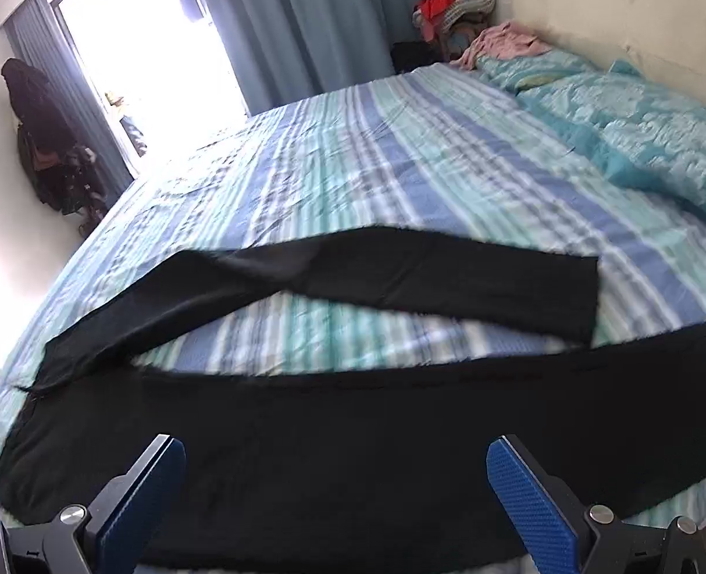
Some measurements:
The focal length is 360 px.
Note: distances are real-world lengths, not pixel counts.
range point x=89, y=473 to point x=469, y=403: 0.37 metres
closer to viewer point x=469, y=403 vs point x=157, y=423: point x=469, y=403
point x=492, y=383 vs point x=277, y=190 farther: point x=277, y=190
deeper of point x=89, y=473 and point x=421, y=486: point x=89, y=473
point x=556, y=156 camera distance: 0.55 metres
